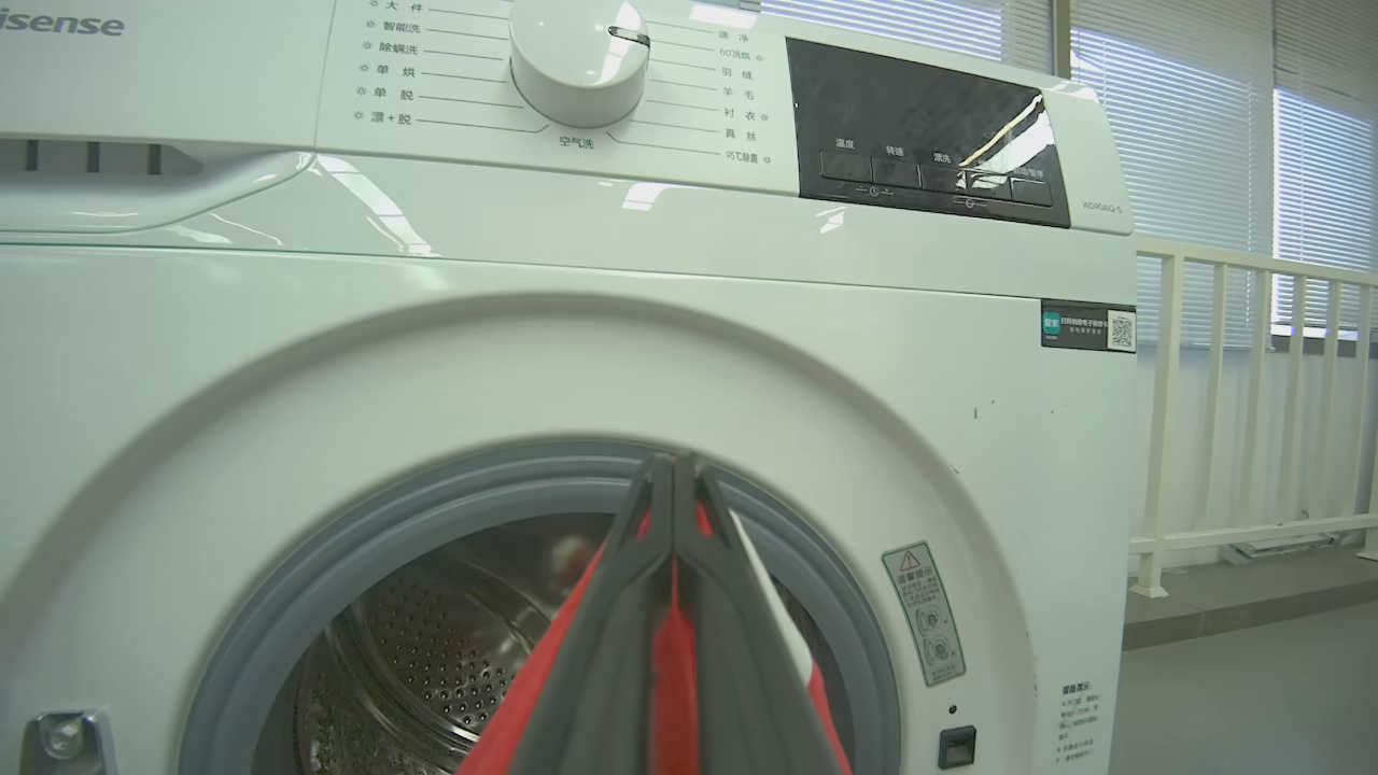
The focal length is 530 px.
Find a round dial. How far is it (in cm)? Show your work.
Position in the image: (579, 60)
Edges: (510, 64), (648, 64)
Size in the image = 648 - 510 = 138 px
Actual size: about 5.2 cm
Depth = focal length * actual size / size in the image = 530 * 5.2 / 138 = 20.0 cm
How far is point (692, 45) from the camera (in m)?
0.215
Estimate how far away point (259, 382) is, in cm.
17.7
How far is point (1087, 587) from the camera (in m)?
0.254
